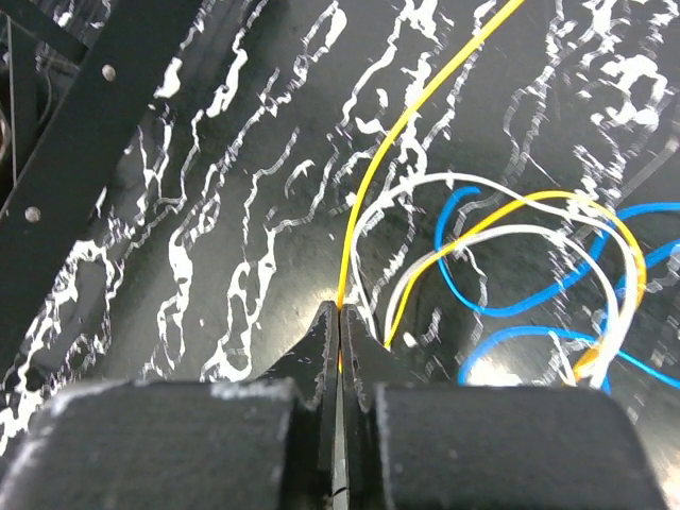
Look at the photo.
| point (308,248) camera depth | 10 inches |
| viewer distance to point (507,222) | 9 inches |
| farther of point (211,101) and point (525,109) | point (211,101) |
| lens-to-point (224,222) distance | 11 inches |
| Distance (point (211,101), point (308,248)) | 5 inches |
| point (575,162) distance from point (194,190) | 9 inches |
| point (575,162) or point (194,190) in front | point (575,162) |
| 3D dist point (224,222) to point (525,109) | 8 inches |
